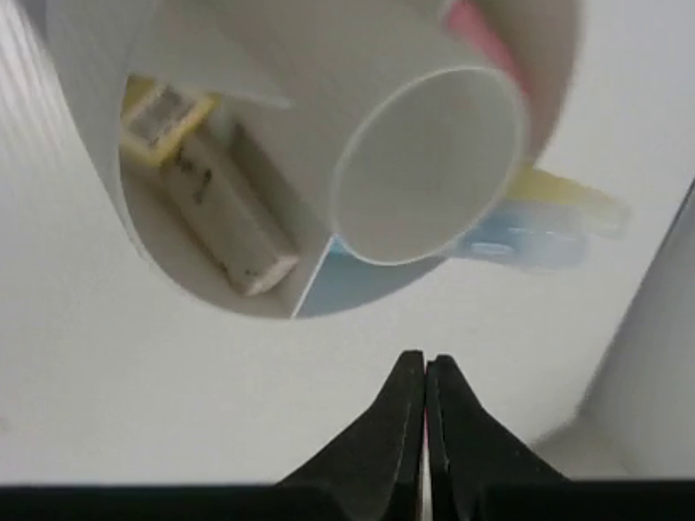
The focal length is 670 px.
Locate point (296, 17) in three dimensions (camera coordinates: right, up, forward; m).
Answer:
(-0.013, 0.065, 0.183)

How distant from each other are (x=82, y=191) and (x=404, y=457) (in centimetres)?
21.8

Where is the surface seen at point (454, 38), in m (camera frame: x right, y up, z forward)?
(0.028, 0.058, 0.171)

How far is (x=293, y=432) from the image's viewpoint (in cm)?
46.1

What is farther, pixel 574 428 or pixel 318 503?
pixel 574 428

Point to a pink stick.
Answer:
[484, 41]

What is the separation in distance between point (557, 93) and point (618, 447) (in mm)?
717

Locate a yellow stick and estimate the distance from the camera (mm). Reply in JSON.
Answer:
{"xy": [577, 200], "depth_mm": 205}

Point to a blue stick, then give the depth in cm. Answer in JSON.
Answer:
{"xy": [526, 247], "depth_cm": 20.3}

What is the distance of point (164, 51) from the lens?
6.84 inches

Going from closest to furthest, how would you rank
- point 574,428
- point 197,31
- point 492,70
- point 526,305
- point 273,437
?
point 492,70
point 197,31
point 273,437
point 526,305
point 574,428

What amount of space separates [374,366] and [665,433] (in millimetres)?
470

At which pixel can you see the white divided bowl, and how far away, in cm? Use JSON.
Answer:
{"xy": [83, 56], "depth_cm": 17.3}

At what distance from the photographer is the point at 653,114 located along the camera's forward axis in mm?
432

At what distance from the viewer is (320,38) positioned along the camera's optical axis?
0.17 meters

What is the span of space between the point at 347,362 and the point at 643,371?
463mm

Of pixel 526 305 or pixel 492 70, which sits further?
pixel 526 305

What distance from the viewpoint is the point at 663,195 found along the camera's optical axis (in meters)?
0.52

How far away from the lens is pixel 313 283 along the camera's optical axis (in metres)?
0.24

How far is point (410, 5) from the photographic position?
0.18 m

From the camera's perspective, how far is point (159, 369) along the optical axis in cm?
35.3
